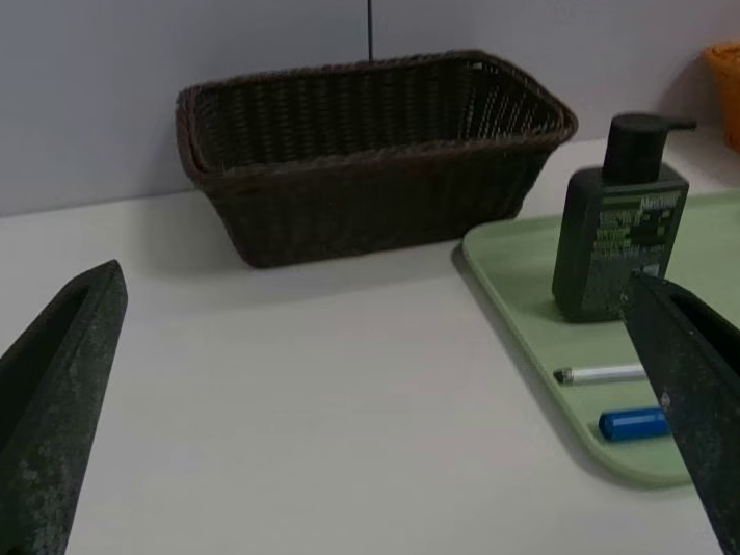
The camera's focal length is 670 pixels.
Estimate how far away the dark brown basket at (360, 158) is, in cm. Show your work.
Actual span: about 27.9 cm
Edge pixels: (193, 180), (575, 125)
Span in pixels = sqrt((575 - 193)^2 + (180 - 125)^2) = 386 px
Depth = focal length * actual span / span in pixels = 670 * 27.9 / 386 = 48.4 cm
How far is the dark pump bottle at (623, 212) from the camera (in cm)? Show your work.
Actual span: about 13.5 cm
Edge pixels: (606, 321), (639, 113)
Span in pixels = sqrt((639 - 606)^2 + (321 - 113)^2) = 211 px
Depth = focal length * actual span / span in pixels = 670 * 13.5 / 211 = 42.9 cm
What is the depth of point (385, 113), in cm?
63.1
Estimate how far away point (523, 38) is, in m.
0.63
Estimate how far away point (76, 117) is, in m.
0.60
